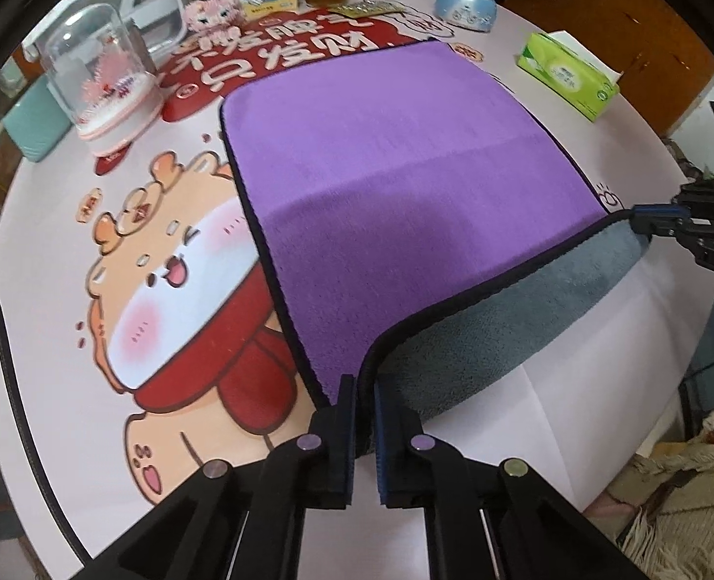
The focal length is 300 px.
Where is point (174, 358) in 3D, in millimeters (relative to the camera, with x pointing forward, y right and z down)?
(156, -112, 40)

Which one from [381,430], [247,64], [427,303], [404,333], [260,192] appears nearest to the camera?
[381,430]

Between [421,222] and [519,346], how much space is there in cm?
9.6

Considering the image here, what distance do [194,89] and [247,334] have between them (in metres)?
0.296

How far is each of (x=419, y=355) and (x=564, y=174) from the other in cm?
22.6

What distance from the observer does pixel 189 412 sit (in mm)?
146

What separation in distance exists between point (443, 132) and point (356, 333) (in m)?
0.178

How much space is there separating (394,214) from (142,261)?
18.0cm

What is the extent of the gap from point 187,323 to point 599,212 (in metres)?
0.342

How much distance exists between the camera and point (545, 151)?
220mm

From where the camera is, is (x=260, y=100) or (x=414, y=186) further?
(x=260, y=100)

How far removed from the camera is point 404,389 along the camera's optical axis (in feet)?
0.437

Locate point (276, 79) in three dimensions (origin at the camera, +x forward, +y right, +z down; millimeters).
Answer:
(239, -79, -212)

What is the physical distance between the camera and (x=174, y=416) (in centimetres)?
14.5

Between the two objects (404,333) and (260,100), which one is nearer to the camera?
(404,333)

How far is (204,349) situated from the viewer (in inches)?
6.26

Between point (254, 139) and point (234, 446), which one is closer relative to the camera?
point (234, 446)

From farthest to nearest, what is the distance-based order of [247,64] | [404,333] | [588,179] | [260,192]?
[247,64], [588,179], [260,192], [404,333]

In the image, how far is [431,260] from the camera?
176 mm

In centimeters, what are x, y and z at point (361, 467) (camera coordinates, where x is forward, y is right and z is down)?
(14.1, 0.2, 9.4)

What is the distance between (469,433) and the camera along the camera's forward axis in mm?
148

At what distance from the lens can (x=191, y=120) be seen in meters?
0.226

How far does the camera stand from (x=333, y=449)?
7.7 cm
